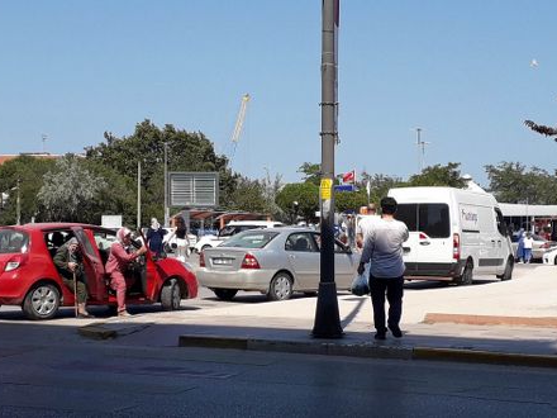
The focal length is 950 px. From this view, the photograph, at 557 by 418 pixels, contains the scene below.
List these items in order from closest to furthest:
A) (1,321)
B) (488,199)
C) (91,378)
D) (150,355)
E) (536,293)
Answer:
(91,378) < (150,355) < (1,321) < (536,293) < (488,199)

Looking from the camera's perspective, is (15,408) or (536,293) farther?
(536,293)

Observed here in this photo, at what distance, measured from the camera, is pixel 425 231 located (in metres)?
22.1

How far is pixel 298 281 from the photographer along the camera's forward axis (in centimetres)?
1948

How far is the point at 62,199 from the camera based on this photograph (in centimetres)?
7698

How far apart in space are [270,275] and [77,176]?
6132cm

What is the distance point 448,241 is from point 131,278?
8.59 m

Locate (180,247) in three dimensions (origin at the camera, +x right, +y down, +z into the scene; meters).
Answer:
(-3.51, 1.38, 33.79)

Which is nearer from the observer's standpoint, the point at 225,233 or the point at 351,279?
the point at 351,279

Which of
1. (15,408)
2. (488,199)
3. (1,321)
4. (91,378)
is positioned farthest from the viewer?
(488,199)

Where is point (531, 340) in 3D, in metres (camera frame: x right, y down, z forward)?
(3.14, 1.63, 11.92)

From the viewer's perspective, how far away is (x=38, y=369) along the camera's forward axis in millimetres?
10239

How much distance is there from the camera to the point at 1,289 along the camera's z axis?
48.2 feet

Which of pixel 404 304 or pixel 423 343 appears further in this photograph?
pixel 404 304

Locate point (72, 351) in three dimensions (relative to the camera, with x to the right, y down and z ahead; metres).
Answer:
(-2.58, 1.78, 11.77)

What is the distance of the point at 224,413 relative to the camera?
7781 millimetres

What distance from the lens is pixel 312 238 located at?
20.0 meters

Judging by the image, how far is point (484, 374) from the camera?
10.0 meters

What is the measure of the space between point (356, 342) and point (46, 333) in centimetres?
476

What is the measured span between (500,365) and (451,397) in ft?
6.97

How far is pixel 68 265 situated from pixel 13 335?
1.89 m

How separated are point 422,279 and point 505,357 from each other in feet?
38.6

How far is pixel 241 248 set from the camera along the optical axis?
19.0m
